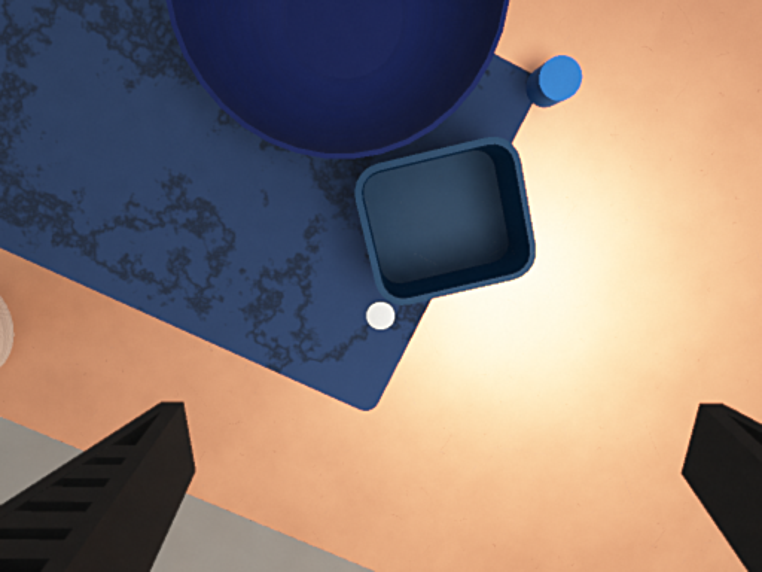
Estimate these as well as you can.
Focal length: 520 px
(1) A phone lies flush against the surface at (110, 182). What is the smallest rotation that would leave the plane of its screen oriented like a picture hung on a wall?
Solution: 90°
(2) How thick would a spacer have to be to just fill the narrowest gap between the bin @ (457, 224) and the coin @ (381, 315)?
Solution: 1.3 centimeters
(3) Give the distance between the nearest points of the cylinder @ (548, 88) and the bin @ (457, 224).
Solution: 4.2 centimeters
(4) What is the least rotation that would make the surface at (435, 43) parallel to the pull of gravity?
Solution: 53°
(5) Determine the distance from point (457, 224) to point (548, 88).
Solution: 10.6 centimeters
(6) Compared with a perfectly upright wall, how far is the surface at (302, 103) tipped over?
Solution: 52°
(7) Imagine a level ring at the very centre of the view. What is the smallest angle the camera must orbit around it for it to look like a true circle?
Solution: 11°
